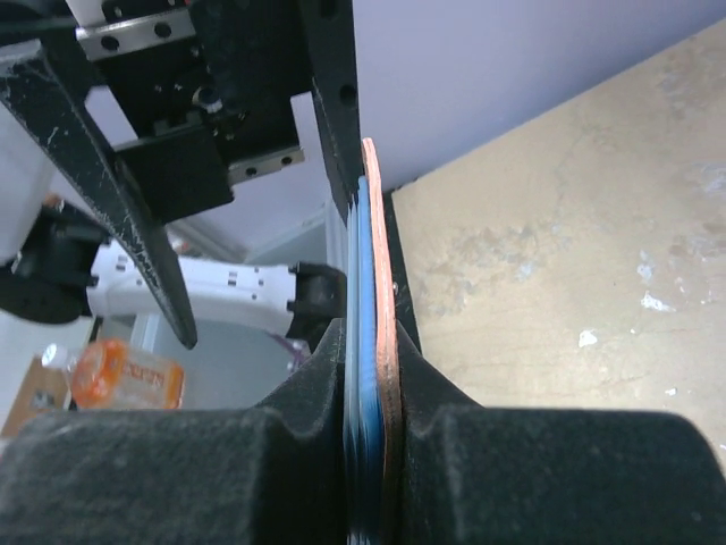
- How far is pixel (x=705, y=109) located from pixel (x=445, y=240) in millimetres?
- 330 mm.
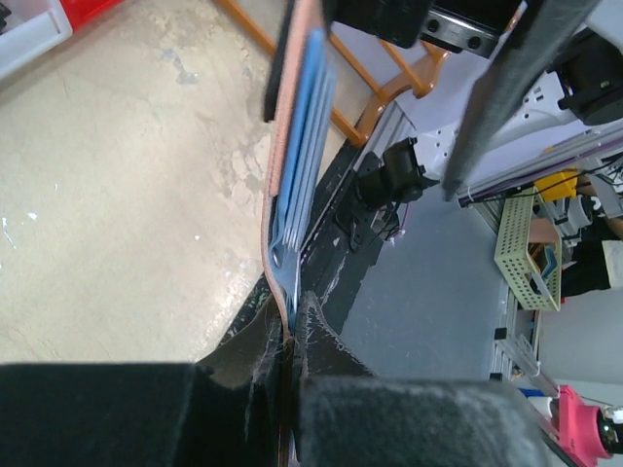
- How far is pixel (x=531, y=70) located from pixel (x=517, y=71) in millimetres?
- 5 mm.
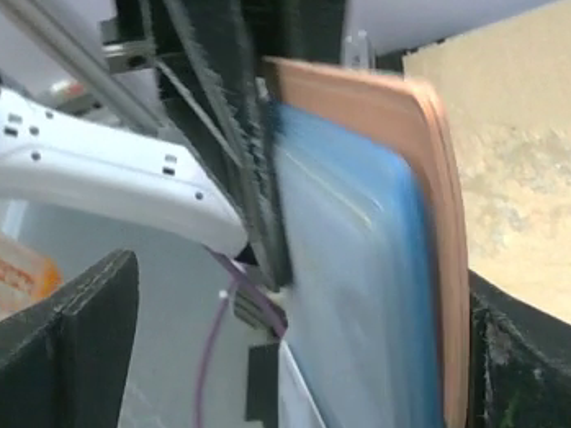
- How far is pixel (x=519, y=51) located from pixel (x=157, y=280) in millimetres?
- 432 mm.
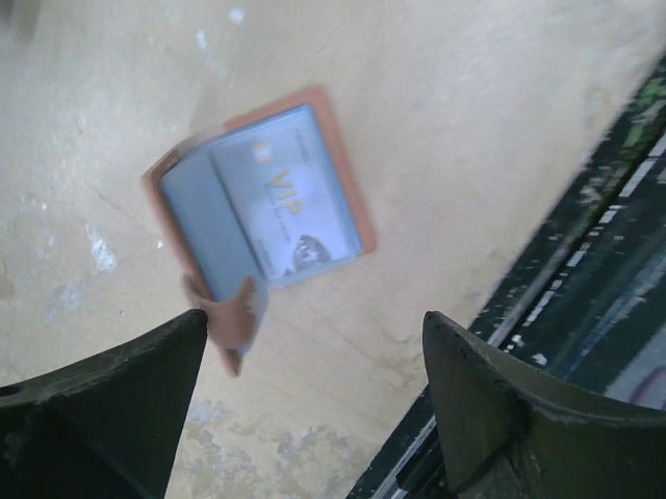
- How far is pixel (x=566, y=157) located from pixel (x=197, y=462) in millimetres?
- 349 mm.
